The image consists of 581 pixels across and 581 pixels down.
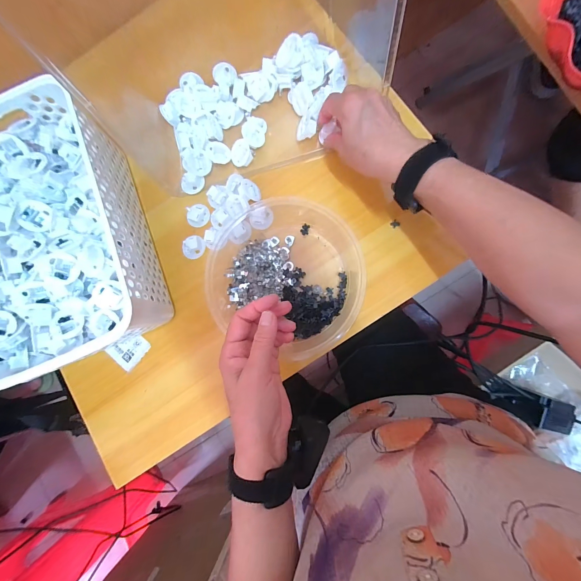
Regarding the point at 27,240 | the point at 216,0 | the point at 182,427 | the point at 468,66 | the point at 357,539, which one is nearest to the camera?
the point at 357,539

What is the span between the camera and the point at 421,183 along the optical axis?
256mm

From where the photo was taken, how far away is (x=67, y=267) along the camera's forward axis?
0.292 meters

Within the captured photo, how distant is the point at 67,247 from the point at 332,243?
11.78 inches

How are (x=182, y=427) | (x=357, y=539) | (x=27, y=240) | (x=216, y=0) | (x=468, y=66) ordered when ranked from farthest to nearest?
(x=468, y=66) → (x=216, y=0) → (x=182, y=427) → (x=27, y=240) → (x=357, y=539)

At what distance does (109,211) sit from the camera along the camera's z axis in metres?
0.298

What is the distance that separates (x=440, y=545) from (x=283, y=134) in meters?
0.458

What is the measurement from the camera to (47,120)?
0.344 metres

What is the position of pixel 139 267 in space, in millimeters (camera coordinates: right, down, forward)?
(-173, -26, 320)

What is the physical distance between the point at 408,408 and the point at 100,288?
0.391m

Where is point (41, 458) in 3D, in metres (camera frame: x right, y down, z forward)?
(-0.809, 0.545, 0.906)

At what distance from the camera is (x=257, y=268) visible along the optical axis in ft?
1.195

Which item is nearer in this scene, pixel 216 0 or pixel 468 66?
pixel 216 0

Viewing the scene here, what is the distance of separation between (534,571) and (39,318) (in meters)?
0.453

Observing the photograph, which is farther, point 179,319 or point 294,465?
point 179,319

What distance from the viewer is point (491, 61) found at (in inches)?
29.10

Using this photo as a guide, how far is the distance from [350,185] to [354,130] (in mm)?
82

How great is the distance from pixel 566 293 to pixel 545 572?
176 millimetres

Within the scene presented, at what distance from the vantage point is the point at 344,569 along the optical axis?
0.227 metres

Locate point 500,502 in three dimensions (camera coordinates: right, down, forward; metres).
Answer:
(0.142, 0.143, 0.188)

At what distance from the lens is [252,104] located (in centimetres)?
38.8

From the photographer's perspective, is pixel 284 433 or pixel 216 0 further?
pixel 216 0

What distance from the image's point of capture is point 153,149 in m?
0.396
